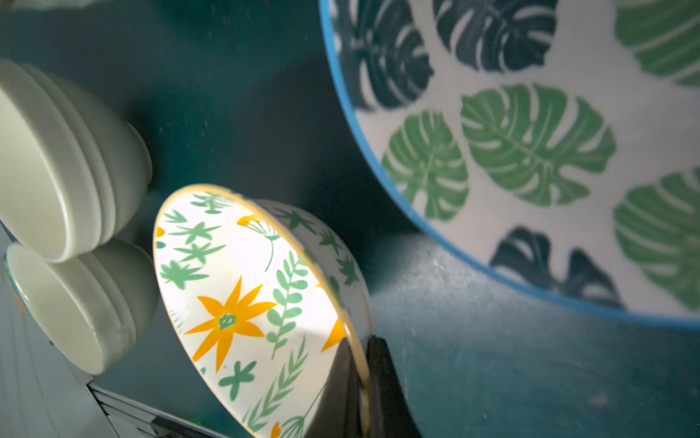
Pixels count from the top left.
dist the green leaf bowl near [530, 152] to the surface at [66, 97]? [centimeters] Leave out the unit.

22.1

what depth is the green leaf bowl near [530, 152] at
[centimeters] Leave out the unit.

7.6

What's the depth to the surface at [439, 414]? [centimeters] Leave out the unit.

16.4

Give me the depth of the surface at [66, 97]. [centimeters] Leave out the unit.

13.2

